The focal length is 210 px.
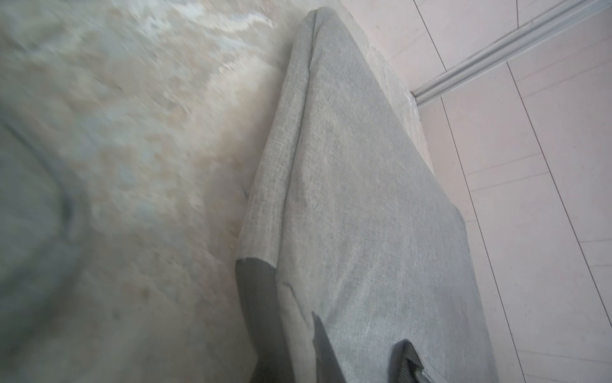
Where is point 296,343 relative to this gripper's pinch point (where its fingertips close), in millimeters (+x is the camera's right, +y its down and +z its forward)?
(-1, -1, -18)

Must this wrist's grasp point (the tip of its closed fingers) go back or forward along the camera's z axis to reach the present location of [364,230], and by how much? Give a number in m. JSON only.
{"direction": "forward", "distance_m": 0.052}

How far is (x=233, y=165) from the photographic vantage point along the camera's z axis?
0.383ft

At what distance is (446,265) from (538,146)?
0.37 metres

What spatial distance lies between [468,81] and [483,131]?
0.13 meters

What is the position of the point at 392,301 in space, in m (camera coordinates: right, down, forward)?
(0.068, 0.071, 0.154)

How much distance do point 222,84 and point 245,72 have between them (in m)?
0.02

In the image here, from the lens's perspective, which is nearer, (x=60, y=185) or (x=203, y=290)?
(x=60, y=185)

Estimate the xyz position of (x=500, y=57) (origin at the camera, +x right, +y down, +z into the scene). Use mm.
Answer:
(432, -280, 458)

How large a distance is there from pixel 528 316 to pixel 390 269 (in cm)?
46.8

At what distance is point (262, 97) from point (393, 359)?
18.5cm

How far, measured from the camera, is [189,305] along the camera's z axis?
0.09 m

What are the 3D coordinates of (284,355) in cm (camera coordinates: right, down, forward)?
(-0.5, 5.0, 7.2)

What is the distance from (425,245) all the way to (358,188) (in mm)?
129

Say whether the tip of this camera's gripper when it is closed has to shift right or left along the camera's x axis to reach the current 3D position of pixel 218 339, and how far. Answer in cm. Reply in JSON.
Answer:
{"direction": "left", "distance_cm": 3.4}

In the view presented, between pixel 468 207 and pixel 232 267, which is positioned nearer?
pixel 232 267

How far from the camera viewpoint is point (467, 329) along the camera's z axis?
0.26m

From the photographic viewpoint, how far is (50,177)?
6.9 centimetres

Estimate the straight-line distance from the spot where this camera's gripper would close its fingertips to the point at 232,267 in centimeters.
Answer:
3.8

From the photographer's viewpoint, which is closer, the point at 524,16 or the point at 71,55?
the point at 71,55

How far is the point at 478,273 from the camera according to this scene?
0.46m

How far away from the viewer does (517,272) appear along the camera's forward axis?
0.42 meters

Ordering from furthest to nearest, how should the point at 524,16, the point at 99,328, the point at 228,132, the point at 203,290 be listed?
the point at 524,16
the point at 228,132
the point at 203,290
the point at 99,328

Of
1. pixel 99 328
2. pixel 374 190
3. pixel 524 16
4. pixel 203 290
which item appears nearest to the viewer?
pixel 99 328

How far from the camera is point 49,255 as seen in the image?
64 mm

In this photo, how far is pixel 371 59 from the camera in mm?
351

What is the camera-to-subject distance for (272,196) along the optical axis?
102mm
